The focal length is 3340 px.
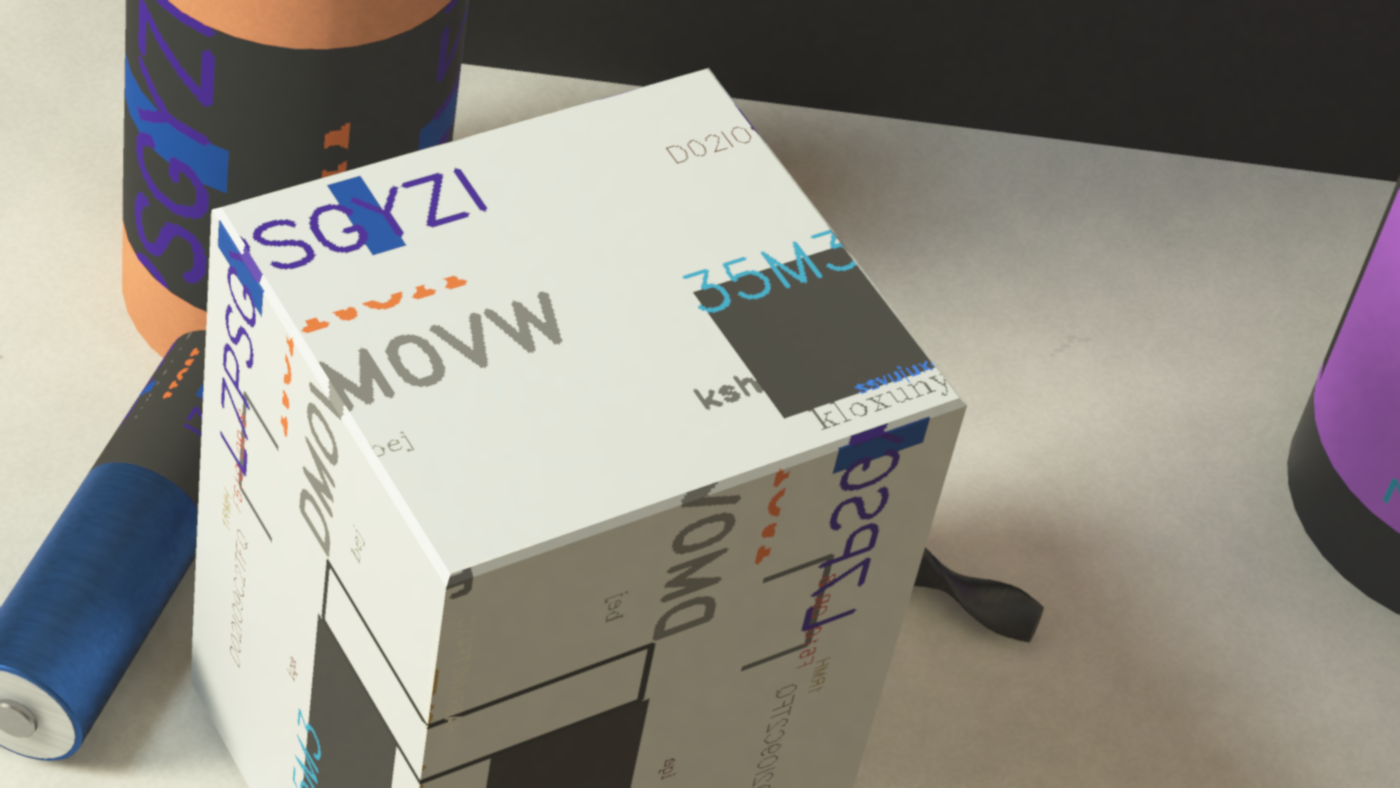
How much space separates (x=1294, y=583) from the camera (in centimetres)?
48.7

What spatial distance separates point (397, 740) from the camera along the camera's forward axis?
37.8 centimetres

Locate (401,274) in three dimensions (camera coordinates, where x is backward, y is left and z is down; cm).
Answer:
(-37.7, 3.4, -1.3)

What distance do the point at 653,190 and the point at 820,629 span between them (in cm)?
5.6

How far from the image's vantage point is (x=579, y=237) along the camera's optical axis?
1.263 ft

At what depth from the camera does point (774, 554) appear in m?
0.379

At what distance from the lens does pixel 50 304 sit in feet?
1.604

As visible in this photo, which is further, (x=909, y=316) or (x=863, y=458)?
(x=909, y=316)

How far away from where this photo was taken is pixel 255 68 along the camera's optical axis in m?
0.436

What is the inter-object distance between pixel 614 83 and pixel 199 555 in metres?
0.142

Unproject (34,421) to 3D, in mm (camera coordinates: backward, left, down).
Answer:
(-474, 94, 4)

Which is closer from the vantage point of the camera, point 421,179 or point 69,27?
point 421,179

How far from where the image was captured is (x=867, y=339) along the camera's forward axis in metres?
0.380

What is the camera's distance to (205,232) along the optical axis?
18.13 inches

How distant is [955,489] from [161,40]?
0.133m

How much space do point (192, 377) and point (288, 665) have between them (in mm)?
67

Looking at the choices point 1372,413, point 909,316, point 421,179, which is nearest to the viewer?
point 421,179
